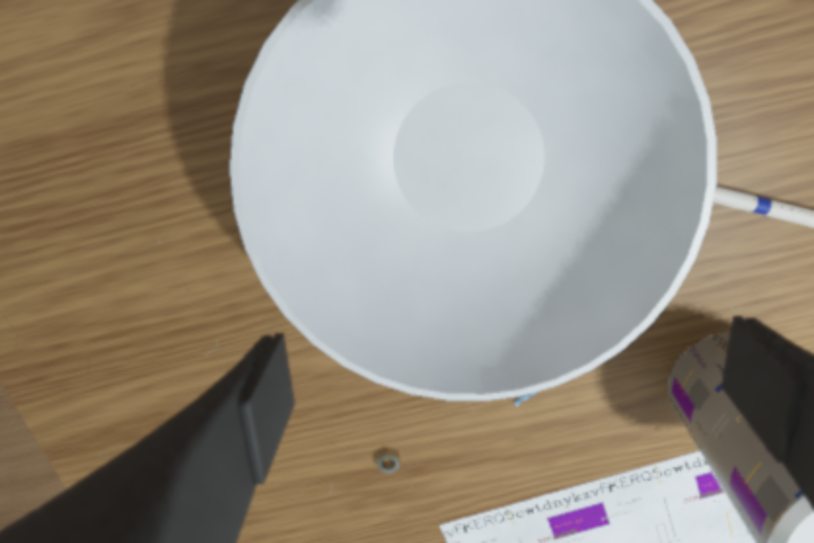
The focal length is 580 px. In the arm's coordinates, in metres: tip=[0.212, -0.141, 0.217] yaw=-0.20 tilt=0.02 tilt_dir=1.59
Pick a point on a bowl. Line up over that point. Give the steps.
Bowl: at (474, 162)
Where the gripper would land: (469, 150)
Gap right in the picture ≈ 0.002 m
Gap up in the picture ≈ -0.007 m
Picture right, in the arm's axes = (cos(yaw), sin(yaw)) = (cos(-0.20), sin(-0.20)) = (0.980, -0.199)
Picture up, in the arm's axes = (-sin(yaw), cos(yaw)) = (0.199, 0.980)
Move = gap right · picture right + gap up · picture up = 0.002 · (0.980, -0.199) + (-0.007) · (0.199, 0.980) = (0.001, -0.007) m
Goal = tip + move = (0.212, -0.141) + (0.001, -0.007) = (0.213, -0.148) m
Length of the move = √(0.001² + (-0.007)²) = 0.007 m
Lined up before the move (within 0.02 m)? 0.007 < 0.02, so yes
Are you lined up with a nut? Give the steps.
Nut: at (388, 464)
Where the gripper would land: (469, 150)
Gap right in the picture ≈ -0.054 m
Gap up in the picture ≈ -0.195 m
Picture right, in the arm's axes = (cos(yaw), sin(yaw)) = (cos(-0.20), sin(-0.20)) = (0.980, -0.199)
Picture up, in the arm's axes = (-sin(yaw), cos(yaw)) = (0.199, 0.980)
Move = gap right · picture right + gap up · picture up = -0.054 · (0.980, -0.199) + (-0.195) · (0.199, 0.980) = (-0.092, -0.180) m
Goal = tip + move = (0.212, -0.141) + (-0.092, -0.180) = (0.120, -0.321) m
Length of the move = √((-0.092)² + (-0.180)²) = 0.202 m
Lined up (within 0.02 m)? 0.202 ≥ 0.02, so no
